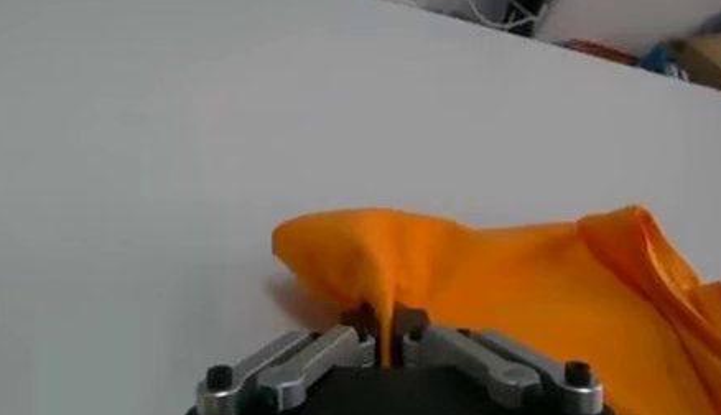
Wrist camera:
When you look at this picture and think about how far things are from the camera, which would you say is nearer, the surface at <710, 122> or the surface at <35, 373>?
Answer:
surface at <35, 373>
The surface at <669, 292>: less than 670 mm from camera? (yes/no)
Answer:
Yes.
Give me the range from the camera to the surface at <22, 51>. Measure in millimeters.
Answer:
322
Depth to the surface at <328, 68>, please. Measure in millimeters.
Answer:
431
From where this photo was taken, how far away is the surface at <71, 23> (millimeters)?
Answer:
359
